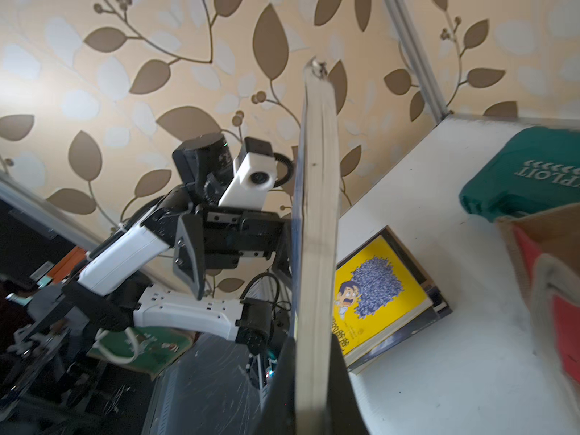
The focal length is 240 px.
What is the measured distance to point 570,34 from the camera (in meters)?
0.391

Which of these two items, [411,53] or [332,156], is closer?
[332,156]

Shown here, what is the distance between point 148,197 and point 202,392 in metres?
0.537

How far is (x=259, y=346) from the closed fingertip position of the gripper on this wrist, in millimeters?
468

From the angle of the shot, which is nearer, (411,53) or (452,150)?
(452,150)

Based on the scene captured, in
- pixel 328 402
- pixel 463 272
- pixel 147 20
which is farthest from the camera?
pixel 147 20

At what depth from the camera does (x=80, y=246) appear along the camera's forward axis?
737mm

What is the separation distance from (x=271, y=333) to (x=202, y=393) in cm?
35.8

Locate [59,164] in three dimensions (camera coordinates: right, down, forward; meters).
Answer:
(-0.581, -0.127, 0.652)

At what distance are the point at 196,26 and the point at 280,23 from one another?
0.204 meters

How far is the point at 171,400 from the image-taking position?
789mm

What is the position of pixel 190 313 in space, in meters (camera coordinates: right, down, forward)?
(-0.189, 0.171, 0.485)

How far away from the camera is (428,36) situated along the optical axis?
0.646 metres

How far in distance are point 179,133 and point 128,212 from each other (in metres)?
0.268

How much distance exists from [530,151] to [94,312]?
79.4cm

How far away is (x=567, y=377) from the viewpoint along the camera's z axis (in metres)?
0.257

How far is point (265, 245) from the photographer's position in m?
0.329

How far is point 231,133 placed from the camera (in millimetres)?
698

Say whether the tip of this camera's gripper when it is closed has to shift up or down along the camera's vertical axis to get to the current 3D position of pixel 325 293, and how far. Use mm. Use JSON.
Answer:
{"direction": "up", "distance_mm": 28}

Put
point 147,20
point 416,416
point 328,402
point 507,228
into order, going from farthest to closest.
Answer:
point 147,20
point 416,416
point 507,228
point 328,402

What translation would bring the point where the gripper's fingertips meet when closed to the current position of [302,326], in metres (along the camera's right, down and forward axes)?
(-0.003, -0.020, -0.024)

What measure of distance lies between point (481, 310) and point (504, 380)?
9.1 centimetres

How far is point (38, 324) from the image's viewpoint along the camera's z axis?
1.303ft

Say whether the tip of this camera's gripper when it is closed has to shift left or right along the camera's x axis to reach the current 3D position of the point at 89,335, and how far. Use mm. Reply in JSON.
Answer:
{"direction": "left", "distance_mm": 347}

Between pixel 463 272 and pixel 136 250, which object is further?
pixel 463 272

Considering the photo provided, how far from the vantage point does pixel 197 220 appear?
277 millimetres

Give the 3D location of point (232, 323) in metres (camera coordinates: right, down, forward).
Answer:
(-0.112, 0.197, 0.497)
